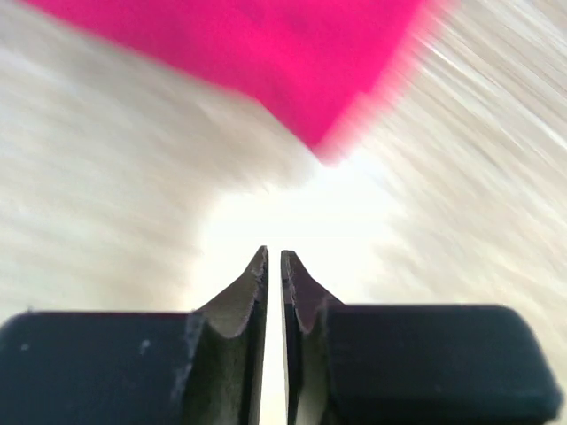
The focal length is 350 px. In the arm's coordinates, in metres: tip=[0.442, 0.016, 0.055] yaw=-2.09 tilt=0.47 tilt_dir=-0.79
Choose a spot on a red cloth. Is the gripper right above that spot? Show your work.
Red cloth: at (302, 57)
Going straight down, the gripper lands at: (265, 212)
Offset right in the image ≈ 0.018 m
Offset up in the image ≈ 0.078 m
Image right, in the arm's axes = (cos(yaw), sin(yaw)) = (cos(-2.09), sin(-2.09)) = (-0.496, -0.868)
Image up, in the arm's axes = (-sin(yaw), cos(yaw)) = (0.868, -0.496)
Move = offset right · image right + offset up · image up = 0.018 · (-0.496, -0.868) + 0.078 · (0.868, -0.496) = (0.059, -0.054) m
New position = tip + move = (0.442, 0.016) + (0.059, -0.054) = (0.501, -0.038) m
Length of the move = √(0.059² + (-0.054)²) = 0.080 m
Lined up (within 0.02 m)? 0.080 ≥ 0.02, so no
